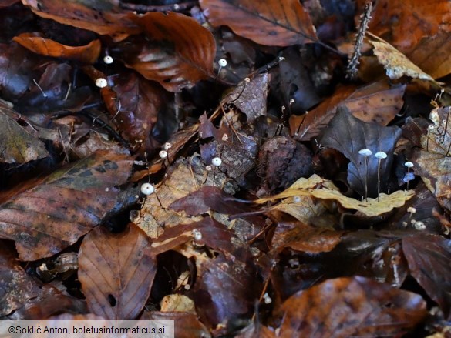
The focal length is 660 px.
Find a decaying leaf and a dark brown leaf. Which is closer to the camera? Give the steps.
Decaying leaf: pixel (344, 201), depth ≈ 27.3 cm
Dark brown leaf: pixel (356, 102), depth ≈ 32.4 cm
Comparison: 27.3 < 32.4
Closer: decaying leaf
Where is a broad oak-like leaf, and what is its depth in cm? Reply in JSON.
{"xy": [351, 310], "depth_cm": 24.4}
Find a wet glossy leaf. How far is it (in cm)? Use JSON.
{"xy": [116, 272], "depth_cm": 27.0}
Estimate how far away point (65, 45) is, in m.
0.325
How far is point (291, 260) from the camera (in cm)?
26.8
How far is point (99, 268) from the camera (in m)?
0.270
